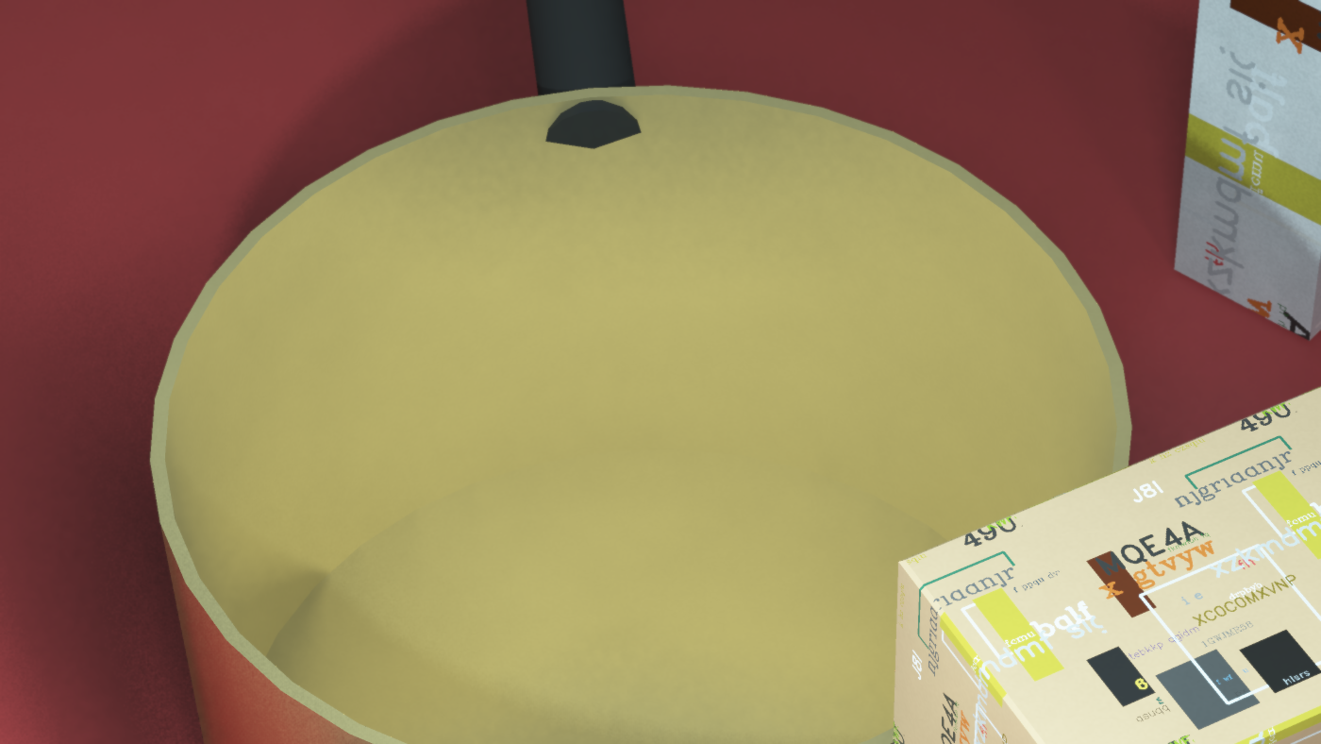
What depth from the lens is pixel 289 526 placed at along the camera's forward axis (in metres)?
0.945

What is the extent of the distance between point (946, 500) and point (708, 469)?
0.061 metres

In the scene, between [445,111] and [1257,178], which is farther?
[445,111]

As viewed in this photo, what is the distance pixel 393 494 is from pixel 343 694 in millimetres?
55

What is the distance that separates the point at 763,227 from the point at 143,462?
16.9cm

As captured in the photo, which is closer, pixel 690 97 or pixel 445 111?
pixel 690 97

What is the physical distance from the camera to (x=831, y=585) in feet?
3.163

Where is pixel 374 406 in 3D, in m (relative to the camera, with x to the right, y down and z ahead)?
(-0.065, 0.008, 0.952)

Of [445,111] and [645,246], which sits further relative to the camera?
[445,111]

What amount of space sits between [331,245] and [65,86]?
210 millimetres

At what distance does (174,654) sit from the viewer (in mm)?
959

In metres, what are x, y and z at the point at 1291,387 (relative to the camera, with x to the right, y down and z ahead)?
(0.153, 0.004, 1.011)

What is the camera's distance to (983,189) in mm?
895

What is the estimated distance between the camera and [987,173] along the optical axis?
1.066 m

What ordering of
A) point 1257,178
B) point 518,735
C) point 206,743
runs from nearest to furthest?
point 206,743
point 518,735
point 1257,178

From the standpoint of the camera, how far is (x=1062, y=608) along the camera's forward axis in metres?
0.695

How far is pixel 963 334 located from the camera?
0.925m

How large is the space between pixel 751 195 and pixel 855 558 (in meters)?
0.093

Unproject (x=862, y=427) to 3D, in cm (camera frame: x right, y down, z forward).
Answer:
(4.7, 1.3, 97.0)

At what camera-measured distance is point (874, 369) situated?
3.135 feet

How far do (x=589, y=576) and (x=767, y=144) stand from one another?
0.115m

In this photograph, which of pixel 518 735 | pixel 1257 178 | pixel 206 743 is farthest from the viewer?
pixel 1257 178

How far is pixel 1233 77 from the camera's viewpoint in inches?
38.74
